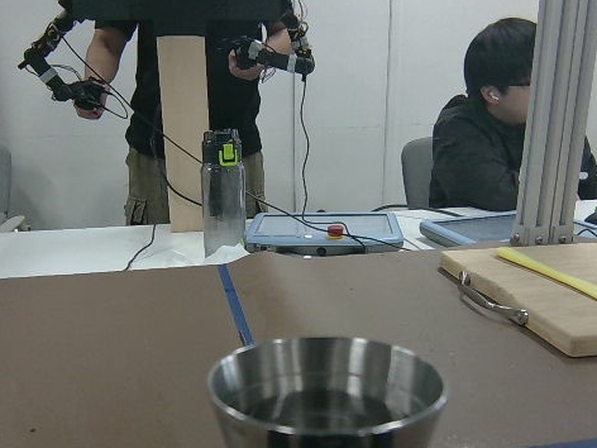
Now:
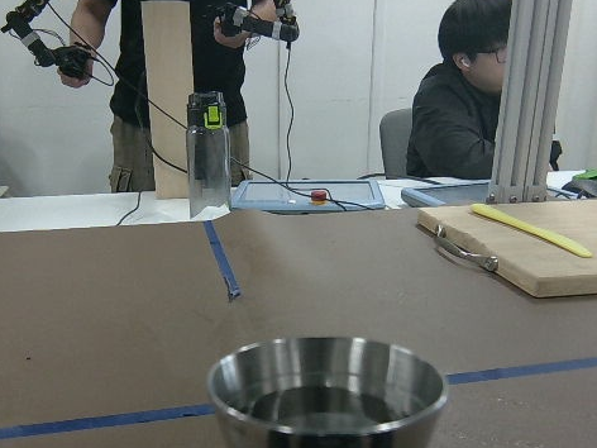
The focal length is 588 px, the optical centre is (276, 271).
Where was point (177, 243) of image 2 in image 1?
[191, 291]
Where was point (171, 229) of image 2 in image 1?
[185, 275]
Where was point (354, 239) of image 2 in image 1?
[374, 286]
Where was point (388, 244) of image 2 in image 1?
[410, 292]
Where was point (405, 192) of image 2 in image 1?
[424, 226]
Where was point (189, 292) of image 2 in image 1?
[202, 350]
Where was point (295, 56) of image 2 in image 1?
[310, 86]
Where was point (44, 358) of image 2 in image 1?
[49, 430]
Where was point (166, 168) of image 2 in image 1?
[180, 201]
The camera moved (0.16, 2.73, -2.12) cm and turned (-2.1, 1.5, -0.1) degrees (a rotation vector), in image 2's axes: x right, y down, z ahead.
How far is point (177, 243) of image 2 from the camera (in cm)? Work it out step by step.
Same point in image 1: (191, 291)
Lens distortion: small
Corrected for the turn = (191, 291) rotated by (2.1, -1.5, 0.1) degrees = (175, 269)
Disparity in y = 269 - 243 = 26 px
Pixels from centre = 269 - 271 = -2 px
Depth = (focal length * move down - pixels from centre * move ahead) / disparity = (588 * 2.73 - (-2) * (-2.12)) / 26 = (1605.24 - 4.24) / 26 = 1601 / 26 = 61.6 cm
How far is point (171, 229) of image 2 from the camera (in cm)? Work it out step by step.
Same point in image 1: (185, 275)
Lens distortion: small
Corrected for the turn = (185, 275) rotated by (2.1, -1.5, 0.1) degrees = (169, 253)
Disparity in y = 253 - 229 = 24 px
Pixels from centre = 253 - 271 = -18 px
Depth = (focal length * move down - pixels from centre * move ahead) / disparity = (588 * 2.73 - (-18) * (-2.12)) / 24 = (1605.24 - 38.16) / 24 = 1567.08 / 24 = 65.3 cm
